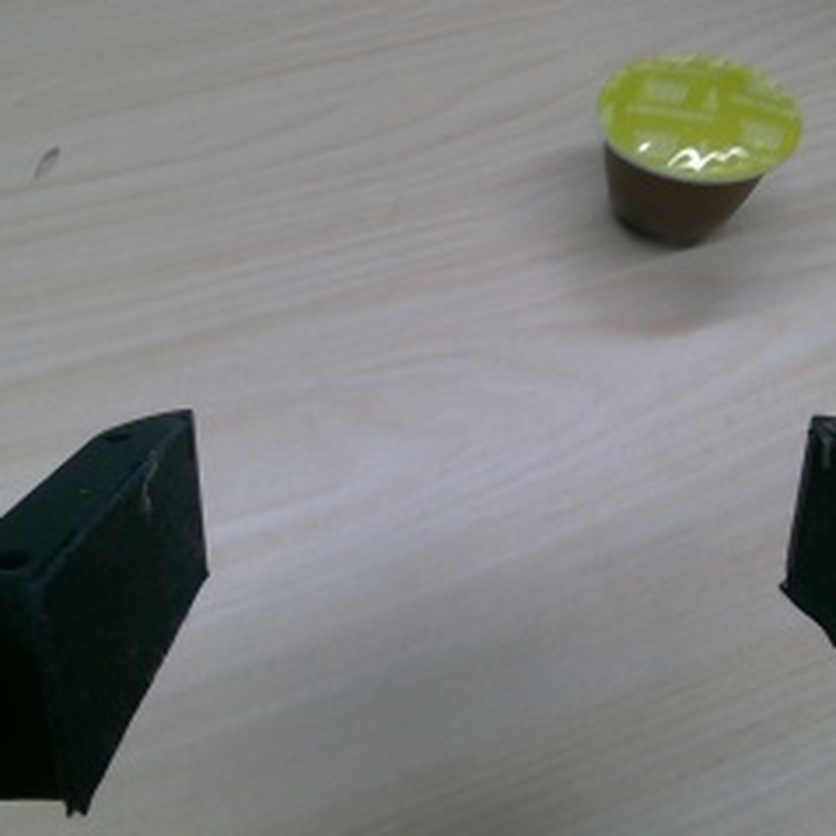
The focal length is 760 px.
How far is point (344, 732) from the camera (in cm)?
15.2
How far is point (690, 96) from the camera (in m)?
0.205
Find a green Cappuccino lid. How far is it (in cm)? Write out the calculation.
Location: (701, 120)
Edges: (599, 118), (799, 118)
Size in pixels = 799 - 599 = 200 px
Actual size: about 5.2 cm
Depth = focal length * actual size / size in pixels = 760 * 5.2 / 200 = 19.8 cm
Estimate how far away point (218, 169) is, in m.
0.252
